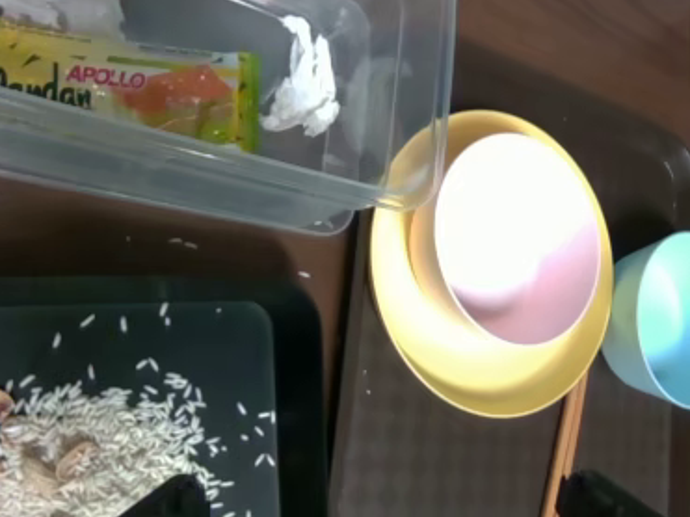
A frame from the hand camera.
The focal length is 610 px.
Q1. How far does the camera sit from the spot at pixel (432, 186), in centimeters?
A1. Around 24.3 centimeters.

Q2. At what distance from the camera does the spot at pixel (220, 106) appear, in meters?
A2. Maybe 0.300 meters.

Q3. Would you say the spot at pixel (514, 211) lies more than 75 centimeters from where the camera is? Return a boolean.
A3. false

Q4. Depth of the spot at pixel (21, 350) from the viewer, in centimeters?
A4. The camera is 26.4 centimeters from the spot at pixel (21, 350).

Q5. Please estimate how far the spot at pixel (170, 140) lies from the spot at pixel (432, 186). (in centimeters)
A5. Looks like 10.1 centimeters.

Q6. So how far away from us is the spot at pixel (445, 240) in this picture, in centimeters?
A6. 36.5 centimeters or so.

